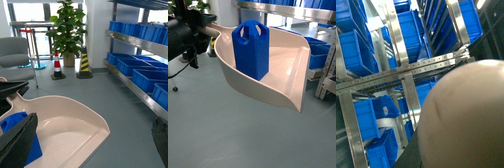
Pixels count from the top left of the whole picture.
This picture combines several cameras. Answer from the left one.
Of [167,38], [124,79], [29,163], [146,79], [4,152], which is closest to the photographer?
[4,152]

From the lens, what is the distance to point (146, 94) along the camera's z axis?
1.55 meters

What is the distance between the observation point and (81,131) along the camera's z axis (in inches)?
11.84

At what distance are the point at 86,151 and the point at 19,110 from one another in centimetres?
16.3

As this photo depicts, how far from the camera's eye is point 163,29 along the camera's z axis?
129.1cm

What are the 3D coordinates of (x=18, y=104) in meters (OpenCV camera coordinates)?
(-0.144, 0.045, 0.301)

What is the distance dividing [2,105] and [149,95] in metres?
1.56

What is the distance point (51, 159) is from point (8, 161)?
0.21 meters

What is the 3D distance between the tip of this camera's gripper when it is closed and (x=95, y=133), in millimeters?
211

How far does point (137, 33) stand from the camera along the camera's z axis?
5.707ft

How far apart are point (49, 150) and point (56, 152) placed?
0.01 meters

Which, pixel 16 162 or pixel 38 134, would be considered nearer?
pixel 16 162

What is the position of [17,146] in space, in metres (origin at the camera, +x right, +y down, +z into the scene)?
(-0.035, 0.033, 0.072)

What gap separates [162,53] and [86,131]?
123.4cm

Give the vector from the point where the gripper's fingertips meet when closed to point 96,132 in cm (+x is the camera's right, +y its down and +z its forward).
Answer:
(1.8, 7.8, 19.7)

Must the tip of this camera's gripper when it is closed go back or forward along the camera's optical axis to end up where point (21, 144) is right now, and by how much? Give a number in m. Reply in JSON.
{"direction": "back", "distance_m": 0.025}

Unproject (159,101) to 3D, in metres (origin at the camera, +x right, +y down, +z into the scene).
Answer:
(0.749, 0.177, 1.393)

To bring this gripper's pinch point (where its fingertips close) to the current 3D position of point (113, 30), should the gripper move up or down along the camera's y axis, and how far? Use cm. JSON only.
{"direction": "up", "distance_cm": 90.0}

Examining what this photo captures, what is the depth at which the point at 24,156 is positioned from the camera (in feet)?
0.27

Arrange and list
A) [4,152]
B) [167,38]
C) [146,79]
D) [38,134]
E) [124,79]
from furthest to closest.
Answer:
[124,79]
[146,79]
[167,38]
[38,134]
[4,152]

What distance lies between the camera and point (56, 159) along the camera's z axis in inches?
9.81

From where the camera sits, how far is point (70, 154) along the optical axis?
25.9cm

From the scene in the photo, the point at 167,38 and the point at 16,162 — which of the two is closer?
the point at 16,162

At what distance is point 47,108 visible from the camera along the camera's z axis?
322 mm

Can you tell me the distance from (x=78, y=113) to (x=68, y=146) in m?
0.08

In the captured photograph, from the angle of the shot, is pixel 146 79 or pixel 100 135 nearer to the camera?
pixel 100 135

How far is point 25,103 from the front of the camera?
0.31 metres
